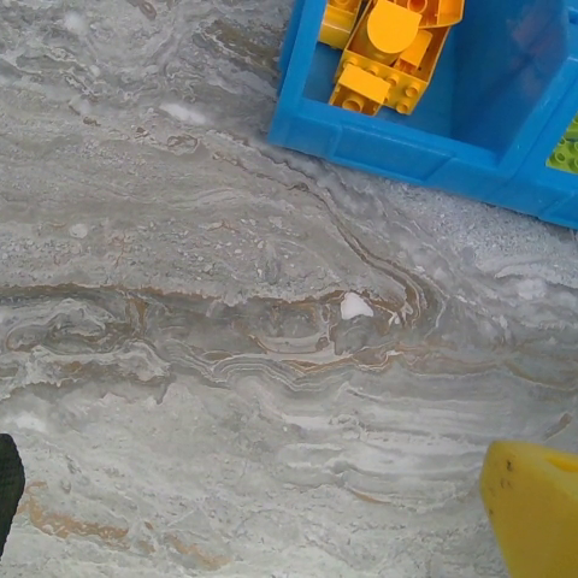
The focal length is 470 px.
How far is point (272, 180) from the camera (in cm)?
32.6
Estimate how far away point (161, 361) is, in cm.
27.3
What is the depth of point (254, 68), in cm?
35.8
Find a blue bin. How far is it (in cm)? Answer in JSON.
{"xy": [524, 60], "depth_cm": 28.9}
